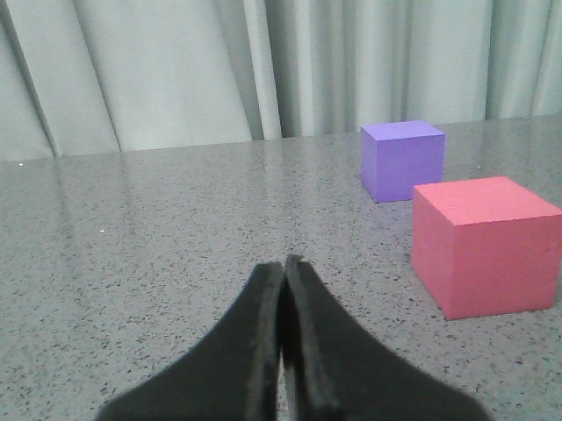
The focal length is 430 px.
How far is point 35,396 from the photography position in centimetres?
21.3

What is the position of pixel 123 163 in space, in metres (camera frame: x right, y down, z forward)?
(-0.215, -0.037, 0.588)

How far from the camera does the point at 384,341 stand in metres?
0.228

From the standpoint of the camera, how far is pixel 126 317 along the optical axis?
26.7cm

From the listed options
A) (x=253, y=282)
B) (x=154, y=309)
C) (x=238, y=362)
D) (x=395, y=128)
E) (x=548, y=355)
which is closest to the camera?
(x=238, y=362)

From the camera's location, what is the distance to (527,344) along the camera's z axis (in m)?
0.218

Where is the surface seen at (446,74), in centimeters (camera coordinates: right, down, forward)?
(24.1, -17.0, 63.5)

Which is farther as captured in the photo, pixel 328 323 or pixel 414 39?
pixel 414 39

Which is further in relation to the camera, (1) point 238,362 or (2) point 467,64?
(2) point 467,64

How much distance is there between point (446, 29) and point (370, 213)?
0.375 meters

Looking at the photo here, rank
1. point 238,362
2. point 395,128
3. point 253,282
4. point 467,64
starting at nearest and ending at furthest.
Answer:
point 238,362 → point 253,282 → point 395,128 → point 467,64

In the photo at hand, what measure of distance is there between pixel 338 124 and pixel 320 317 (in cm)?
59.5

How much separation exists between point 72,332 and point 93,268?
7.6 cm

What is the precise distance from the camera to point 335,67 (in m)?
0.626

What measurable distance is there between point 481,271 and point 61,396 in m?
0.222

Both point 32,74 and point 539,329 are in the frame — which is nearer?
point 539,329

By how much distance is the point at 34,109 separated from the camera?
24.48 inches

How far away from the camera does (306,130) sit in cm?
65.0

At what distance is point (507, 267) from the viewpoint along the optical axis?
0.754 ft

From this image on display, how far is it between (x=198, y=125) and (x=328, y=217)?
330 millimetres

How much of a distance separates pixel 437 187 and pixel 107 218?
304 millimetres

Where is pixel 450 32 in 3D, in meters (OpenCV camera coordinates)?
(0.238, -0.224, 0.612)

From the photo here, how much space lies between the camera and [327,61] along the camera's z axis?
0.618m
